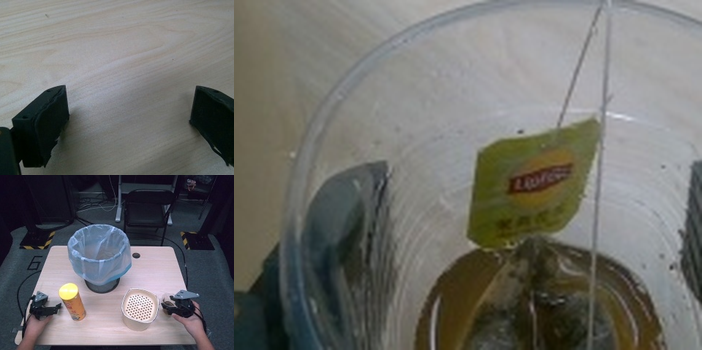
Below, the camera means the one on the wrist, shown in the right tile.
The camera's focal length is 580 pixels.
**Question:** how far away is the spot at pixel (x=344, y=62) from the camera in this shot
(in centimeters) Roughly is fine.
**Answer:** 21 cm.

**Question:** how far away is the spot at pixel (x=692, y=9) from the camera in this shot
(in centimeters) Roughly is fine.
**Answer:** 23 cm.

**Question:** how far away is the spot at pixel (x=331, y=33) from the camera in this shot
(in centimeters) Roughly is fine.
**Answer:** 21 cm.

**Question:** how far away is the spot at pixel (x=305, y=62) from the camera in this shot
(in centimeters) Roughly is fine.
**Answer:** 21 cm.

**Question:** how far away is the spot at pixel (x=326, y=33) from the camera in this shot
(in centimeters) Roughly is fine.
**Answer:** 21 cm.

